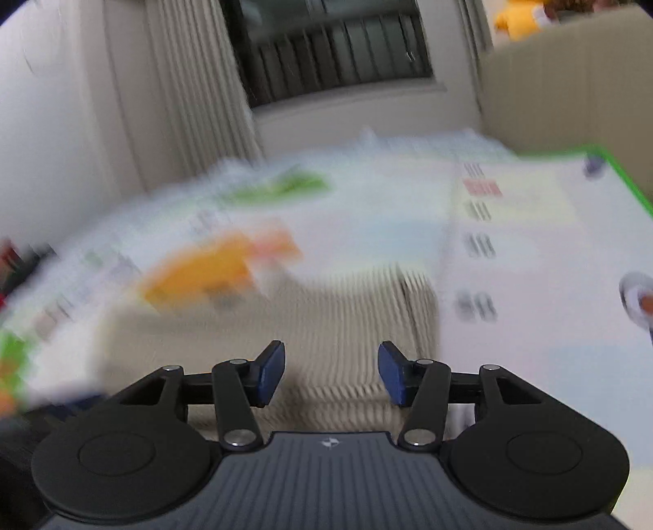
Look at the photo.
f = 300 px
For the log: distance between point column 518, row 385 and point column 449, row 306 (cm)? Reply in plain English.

Between point column 518, row 385 and point column 449, row 306, the distance is 14.4 centimetres.

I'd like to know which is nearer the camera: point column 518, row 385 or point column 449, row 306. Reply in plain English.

From the camera's viewpoint, the closer of point column 518, row 385 and point column 449, row 306 is point column 518, row 385.

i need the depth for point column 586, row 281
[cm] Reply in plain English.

Point column 586, row 281 sits 18.4 centimetres from the camera.

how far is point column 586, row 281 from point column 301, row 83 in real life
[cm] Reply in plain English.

Between point column 301, row 83 and point column 586, row 281, the distance is 217.9 centimetres.

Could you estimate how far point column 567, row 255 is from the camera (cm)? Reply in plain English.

Judging by eye, point column 567, row 255 is 22.1 centimetres from the camera.

